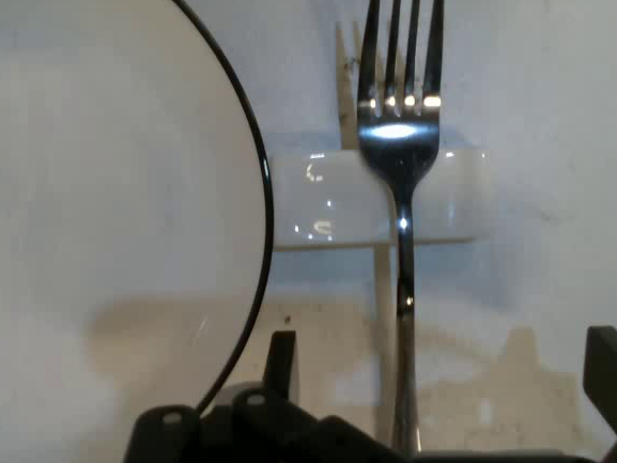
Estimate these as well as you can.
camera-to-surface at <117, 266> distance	21.8 centimeters
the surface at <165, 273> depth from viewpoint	21.7 centimeters
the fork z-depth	20.7 centimeters
